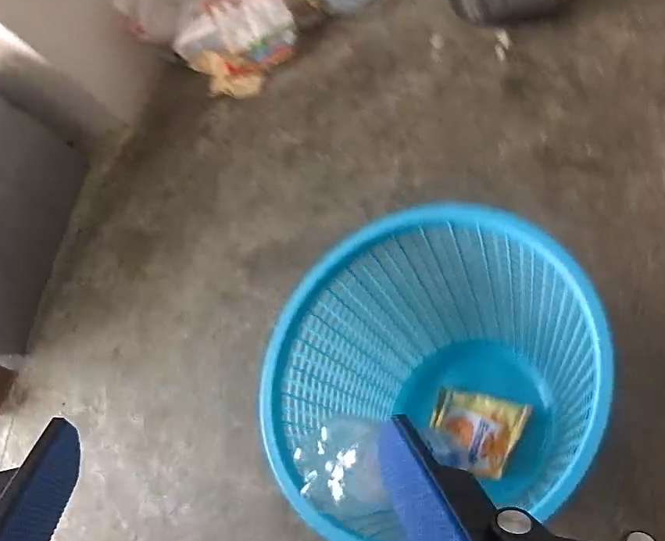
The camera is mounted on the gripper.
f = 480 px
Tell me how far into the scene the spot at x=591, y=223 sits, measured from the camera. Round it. 52cm
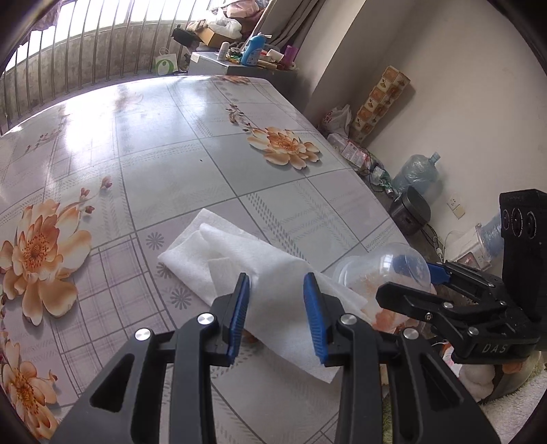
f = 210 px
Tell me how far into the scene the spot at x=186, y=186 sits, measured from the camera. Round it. 18cm
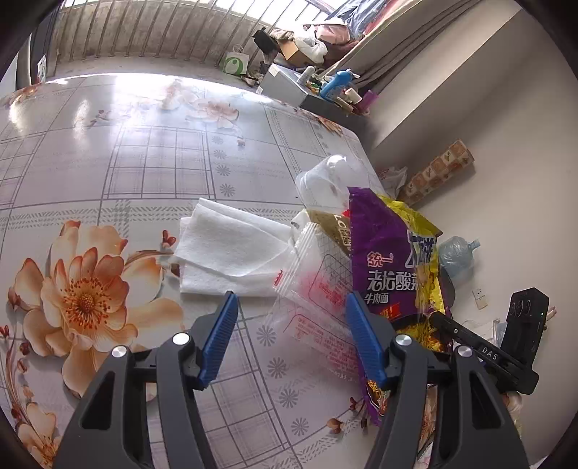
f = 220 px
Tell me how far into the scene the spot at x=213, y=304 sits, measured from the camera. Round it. 14cm
